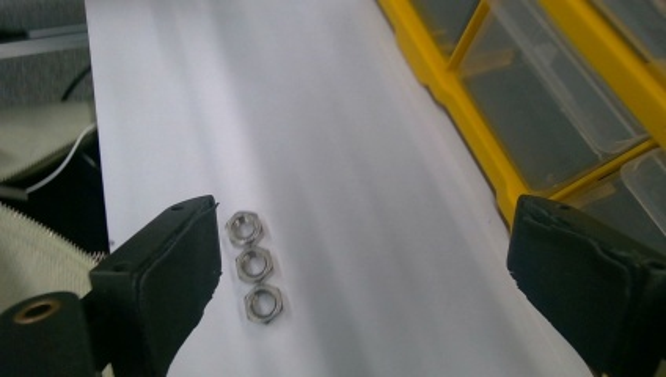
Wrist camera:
| the nut seen at (x=259, y=316) width (real) | 21 millimetres |
